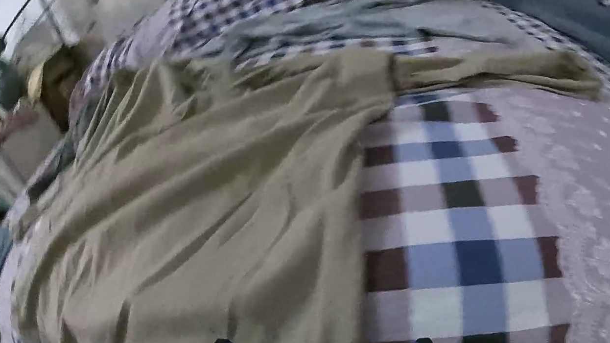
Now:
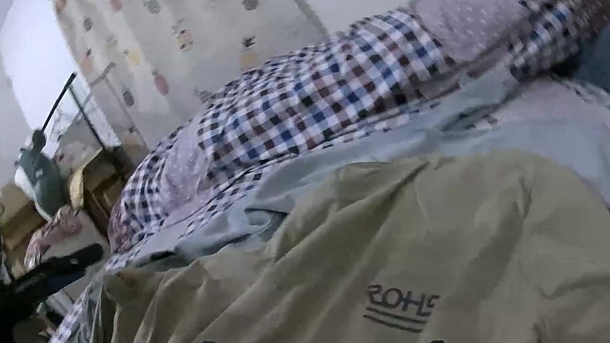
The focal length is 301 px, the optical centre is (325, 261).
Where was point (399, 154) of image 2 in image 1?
[327, 16]
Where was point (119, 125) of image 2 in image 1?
[80, 24]
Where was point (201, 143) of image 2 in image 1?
[171, 21]
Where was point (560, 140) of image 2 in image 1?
[441, 15]
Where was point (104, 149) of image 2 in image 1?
[63, 46]
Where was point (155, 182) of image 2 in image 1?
[122, 56]
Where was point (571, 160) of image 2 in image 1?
[441, 20]
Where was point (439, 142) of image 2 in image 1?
[356, 13]
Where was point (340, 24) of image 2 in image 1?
out of view
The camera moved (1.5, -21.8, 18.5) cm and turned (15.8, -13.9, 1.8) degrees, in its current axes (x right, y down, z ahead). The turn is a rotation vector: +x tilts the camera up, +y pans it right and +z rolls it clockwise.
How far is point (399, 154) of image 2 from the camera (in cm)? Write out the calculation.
In image 1: (327, 16)
Lens distortion: too large to triangulate
Depth by eye ≈ 39.7 cm
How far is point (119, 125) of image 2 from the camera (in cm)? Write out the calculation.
In image 1: (80, 24)
Lens distortion: too large to triangulate
Depth by eye ≈ 123.8 cm
